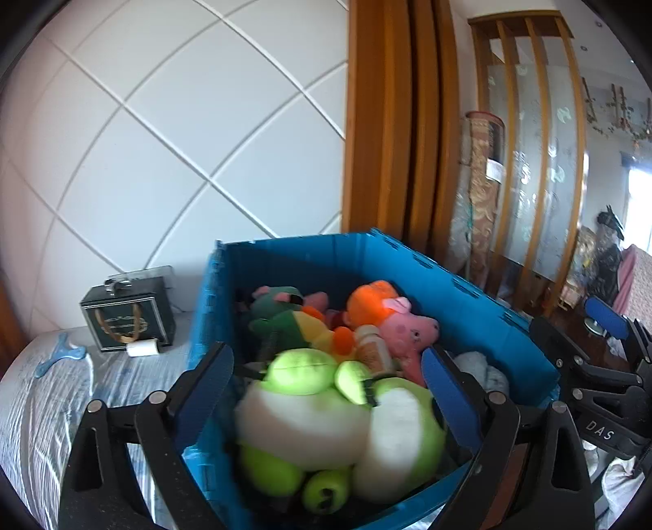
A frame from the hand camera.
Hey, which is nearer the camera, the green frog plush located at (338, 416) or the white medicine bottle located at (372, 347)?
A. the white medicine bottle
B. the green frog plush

B.

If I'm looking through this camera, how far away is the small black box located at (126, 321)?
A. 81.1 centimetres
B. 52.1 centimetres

B.

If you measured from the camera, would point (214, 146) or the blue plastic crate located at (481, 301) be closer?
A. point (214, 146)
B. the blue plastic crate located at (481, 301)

B.

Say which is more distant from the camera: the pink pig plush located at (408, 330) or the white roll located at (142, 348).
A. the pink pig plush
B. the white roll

B.

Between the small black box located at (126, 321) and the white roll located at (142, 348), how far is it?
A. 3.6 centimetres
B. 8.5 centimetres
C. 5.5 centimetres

B.

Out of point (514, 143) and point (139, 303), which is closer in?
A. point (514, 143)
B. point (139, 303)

B.

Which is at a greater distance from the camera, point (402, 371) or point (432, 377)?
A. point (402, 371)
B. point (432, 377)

A.

